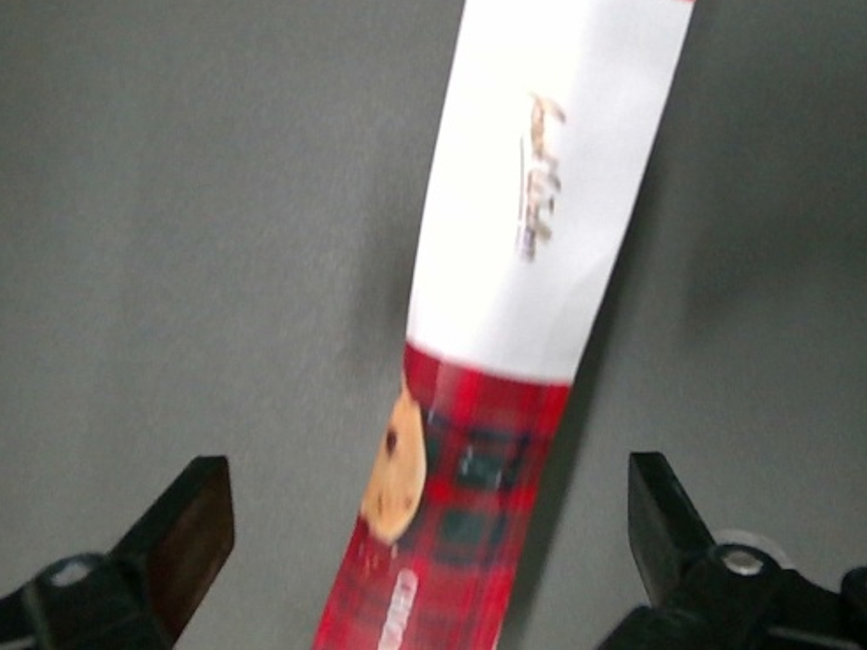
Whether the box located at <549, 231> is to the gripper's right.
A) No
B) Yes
B
